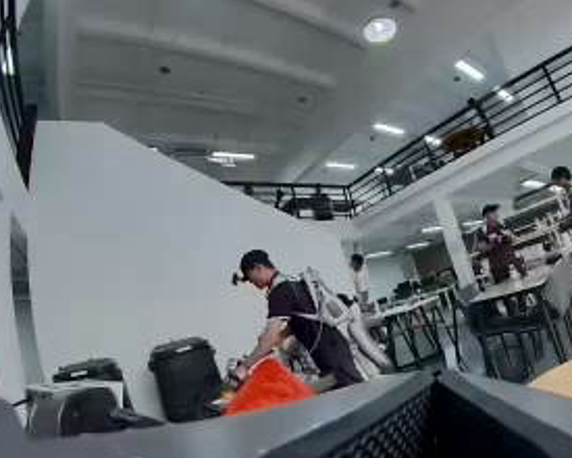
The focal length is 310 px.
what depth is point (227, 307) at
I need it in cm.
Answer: The camera is 360.0 cm from point (227, 307).
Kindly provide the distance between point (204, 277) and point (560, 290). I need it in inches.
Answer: About 133.4 in.
